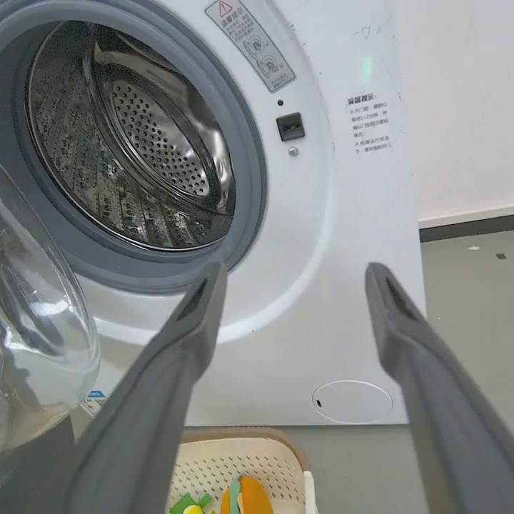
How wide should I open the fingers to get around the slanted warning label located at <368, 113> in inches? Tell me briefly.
That'd be about 1.2 inches.
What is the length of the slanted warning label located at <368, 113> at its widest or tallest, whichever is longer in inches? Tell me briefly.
It's 1.8 inches long.
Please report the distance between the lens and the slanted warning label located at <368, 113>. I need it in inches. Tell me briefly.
10.9 inches.
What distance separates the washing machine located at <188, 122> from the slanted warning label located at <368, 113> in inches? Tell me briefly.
20.9 inches or so.
